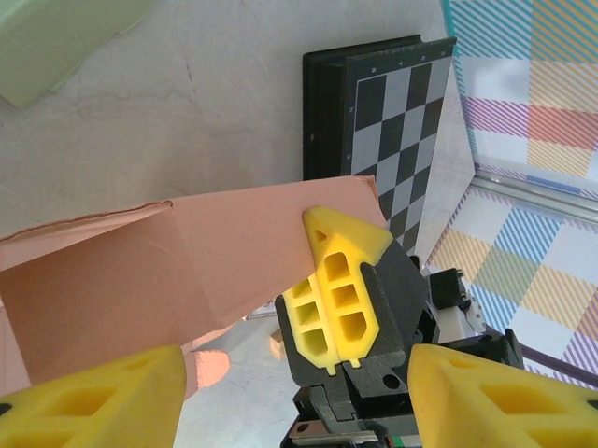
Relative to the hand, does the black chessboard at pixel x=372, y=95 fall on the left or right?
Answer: Right
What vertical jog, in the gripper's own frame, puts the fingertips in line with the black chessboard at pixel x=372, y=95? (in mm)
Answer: 36 millimeters up
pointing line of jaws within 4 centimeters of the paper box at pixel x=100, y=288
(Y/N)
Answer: N
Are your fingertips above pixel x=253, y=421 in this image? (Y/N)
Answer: Y
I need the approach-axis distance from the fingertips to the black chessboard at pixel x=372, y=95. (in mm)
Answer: Approx. 248 millimeters
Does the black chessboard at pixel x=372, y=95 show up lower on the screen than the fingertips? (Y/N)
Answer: N
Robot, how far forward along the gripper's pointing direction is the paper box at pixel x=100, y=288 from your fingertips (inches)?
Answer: Approx. 0.5 inches
